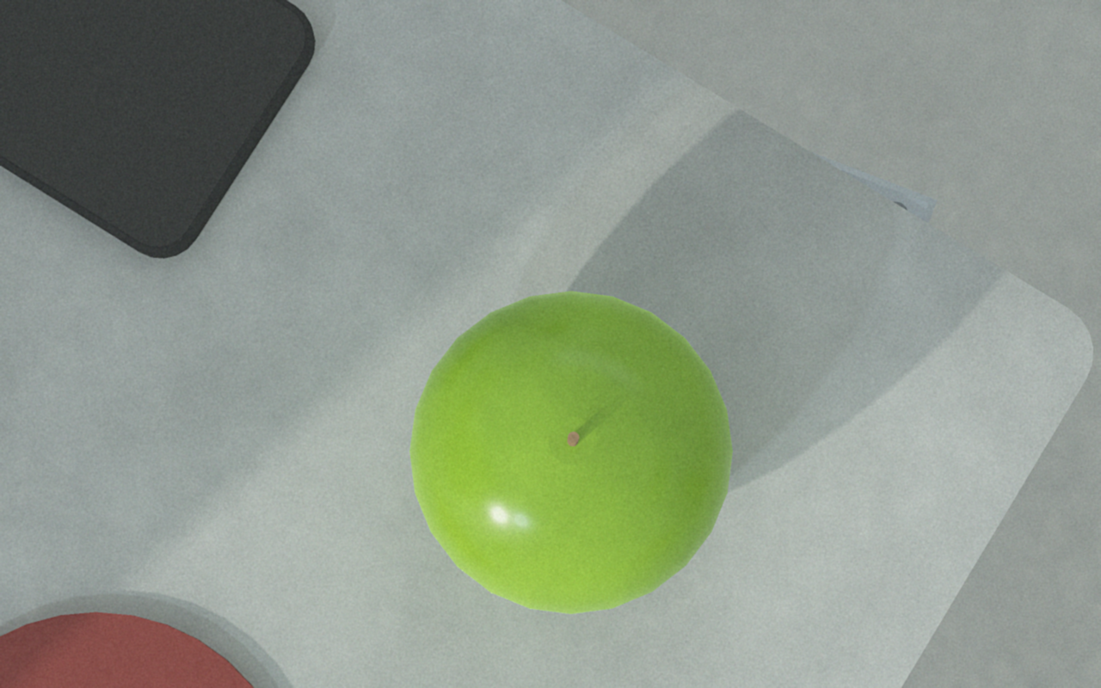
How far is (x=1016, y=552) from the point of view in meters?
1.308

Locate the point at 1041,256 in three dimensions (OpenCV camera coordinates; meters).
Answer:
(0.240, -0.043, 1.325)

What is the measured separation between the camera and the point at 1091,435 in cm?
131.5

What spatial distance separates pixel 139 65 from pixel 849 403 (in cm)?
19.7

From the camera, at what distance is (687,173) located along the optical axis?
686 millimetres

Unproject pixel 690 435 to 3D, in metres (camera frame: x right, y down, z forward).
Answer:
(0.032, 0.021, 0.617)

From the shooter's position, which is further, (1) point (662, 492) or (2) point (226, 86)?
(2) point (226, 86)

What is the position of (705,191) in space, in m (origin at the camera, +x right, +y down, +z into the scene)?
(0.039, -0.039, 0.685)

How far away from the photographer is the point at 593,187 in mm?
685

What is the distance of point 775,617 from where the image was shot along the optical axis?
67.3cm

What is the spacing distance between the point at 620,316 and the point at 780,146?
85mm

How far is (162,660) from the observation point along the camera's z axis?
2.188 feet

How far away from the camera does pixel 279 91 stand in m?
0.679

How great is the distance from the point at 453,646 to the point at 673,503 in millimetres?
86

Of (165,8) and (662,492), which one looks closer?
(662,492)

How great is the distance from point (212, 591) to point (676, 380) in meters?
0.136

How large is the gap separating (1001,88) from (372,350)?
71.8cm

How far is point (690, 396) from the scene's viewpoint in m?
0.620

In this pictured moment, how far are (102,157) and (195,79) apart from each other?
0.030 metres

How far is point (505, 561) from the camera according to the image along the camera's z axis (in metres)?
0.617
